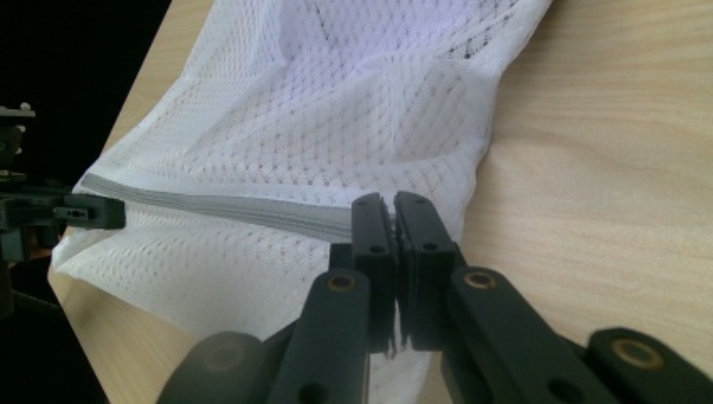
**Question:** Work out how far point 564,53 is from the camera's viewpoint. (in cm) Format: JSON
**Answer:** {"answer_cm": 15.9}

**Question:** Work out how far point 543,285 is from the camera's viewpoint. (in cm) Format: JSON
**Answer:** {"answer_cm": 13.8}

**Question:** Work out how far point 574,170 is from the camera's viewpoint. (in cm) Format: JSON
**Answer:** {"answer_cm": 14.3}

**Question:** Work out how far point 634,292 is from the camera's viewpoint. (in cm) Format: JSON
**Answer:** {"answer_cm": 12.1}

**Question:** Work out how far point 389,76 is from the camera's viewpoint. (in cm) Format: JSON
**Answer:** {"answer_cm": 17.1}

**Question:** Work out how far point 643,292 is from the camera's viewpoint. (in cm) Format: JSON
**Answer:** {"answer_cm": 12.0}

